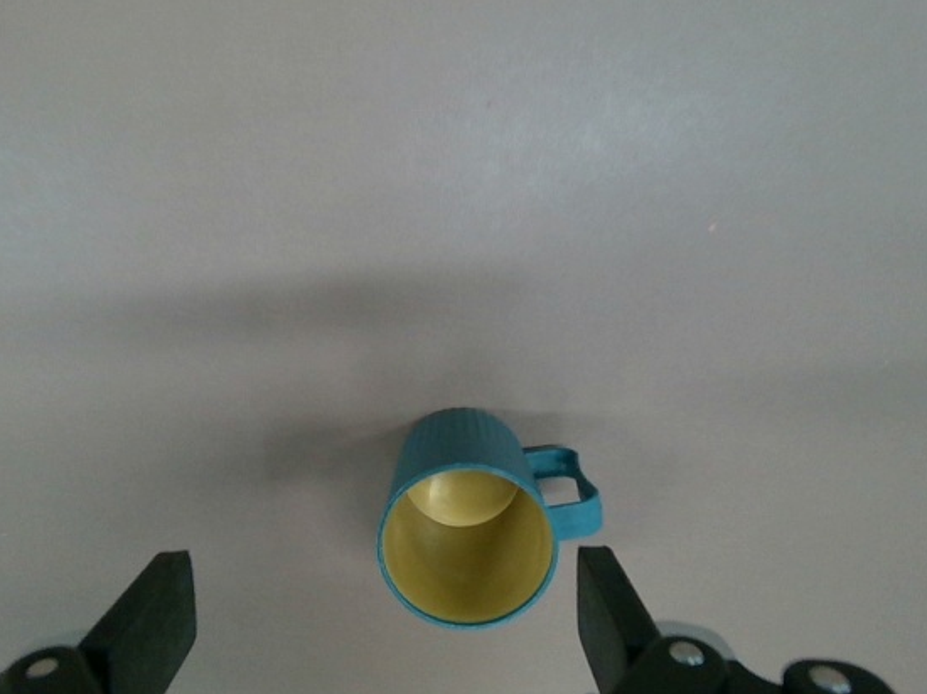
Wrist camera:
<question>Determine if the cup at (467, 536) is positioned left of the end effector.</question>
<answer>no</answer>
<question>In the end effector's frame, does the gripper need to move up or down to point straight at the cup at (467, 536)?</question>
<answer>down</answer>
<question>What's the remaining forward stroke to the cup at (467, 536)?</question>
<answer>0.201 meters</answer>
